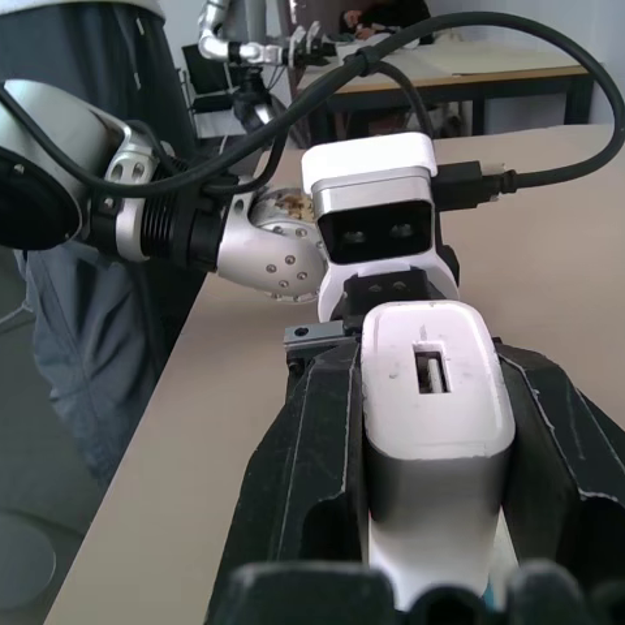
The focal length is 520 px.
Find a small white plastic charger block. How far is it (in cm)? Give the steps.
Position in the image: (373, 155)
Edge pixels: (302, 170), (432, 151)
Size in pixels = √((432 − 302)² + (170 − 151)²) = 131 px
Actual size ≈ 4.7 cm
Distance from the camera = focal length × actual size ÷ size in pixels = 520 × 4.7 ÷ 131 = 18.7 cm
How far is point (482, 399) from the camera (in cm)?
7.7
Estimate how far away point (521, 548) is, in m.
0.07
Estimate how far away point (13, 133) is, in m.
0.24
